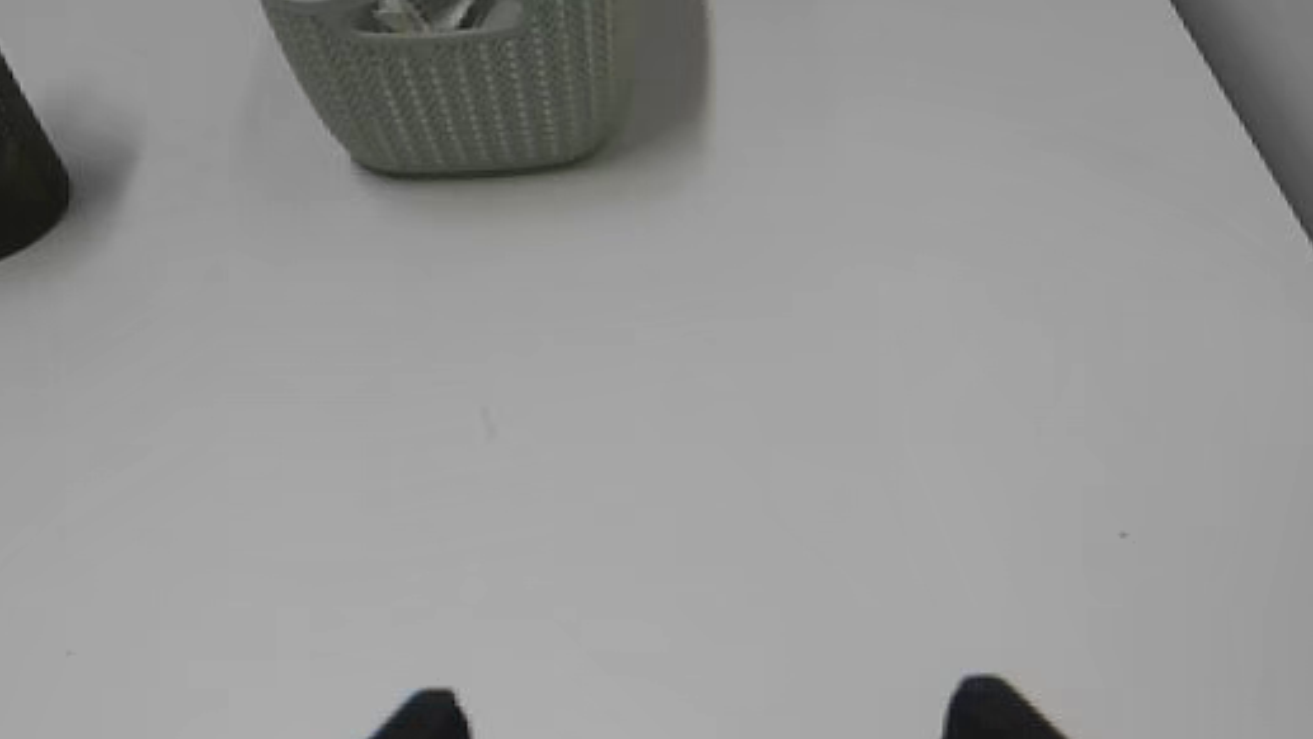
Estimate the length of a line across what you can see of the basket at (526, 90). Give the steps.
Real span ≈ 13.3 cm
Edge pixels: (290, 66), (631, 66)
Apparent span = 631 - 290 = 341 px
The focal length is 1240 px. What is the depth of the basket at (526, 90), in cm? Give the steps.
Depth = focal length * real span / apparent span = 1240 * 13.3 / 341 = 48.4 cm
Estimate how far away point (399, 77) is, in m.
0.48
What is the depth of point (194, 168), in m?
0.55
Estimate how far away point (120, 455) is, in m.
0.45
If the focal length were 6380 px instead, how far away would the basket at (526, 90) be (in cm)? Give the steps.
Depth = focal length * real span / apparent span = 6380 * 13.3 / 341 = 248.8 cm
